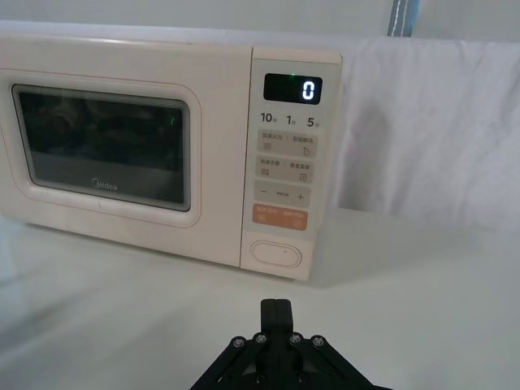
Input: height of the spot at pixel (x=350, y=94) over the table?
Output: Around 193 millimetres
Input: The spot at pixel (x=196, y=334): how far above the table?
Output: Around 0 millimetres
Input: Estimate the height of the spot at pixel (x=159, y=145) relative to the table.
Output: Around 147 millimetres
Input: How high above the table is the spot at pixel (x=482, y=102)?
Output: Around 203 millimetres
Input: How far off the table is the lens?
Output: Around 244 millimetres
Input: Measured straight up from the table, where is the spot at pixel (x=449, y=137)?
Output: Around 138 millimetres
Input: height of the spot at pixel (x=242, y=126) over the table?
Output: Around 180 millimetres
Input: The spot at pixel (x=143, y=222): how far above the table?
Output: Around 50 millimetres
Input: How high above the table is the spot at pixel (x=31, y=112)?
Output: Around 165 millimetres
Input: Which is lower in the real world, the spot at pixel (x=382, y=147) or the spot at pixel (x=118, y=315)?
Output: The spot at pixel (x=118, y=315)
